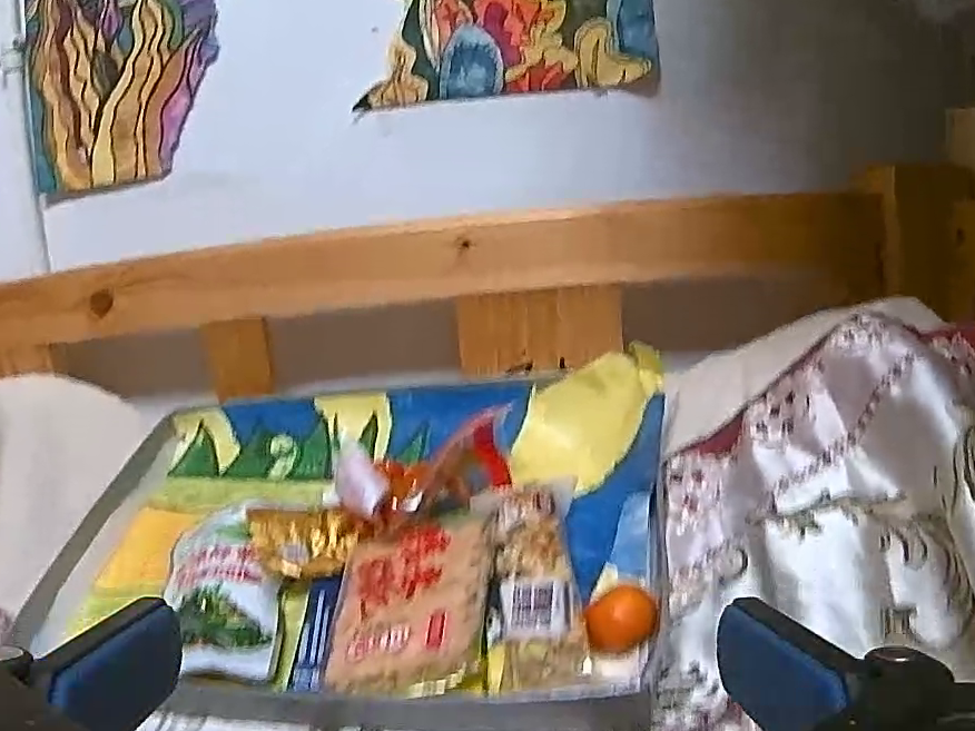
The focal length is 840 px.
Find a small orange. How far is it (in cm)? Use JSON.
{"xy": [621, 619], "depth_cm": 34.7}
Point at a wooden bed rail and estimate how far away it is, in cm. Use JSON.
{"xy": [535, 283], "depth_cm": 57.8}
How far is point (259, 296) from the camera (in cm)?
59.5
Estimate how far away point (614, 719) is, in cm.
32.2
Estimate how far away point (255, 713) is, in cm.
36.5
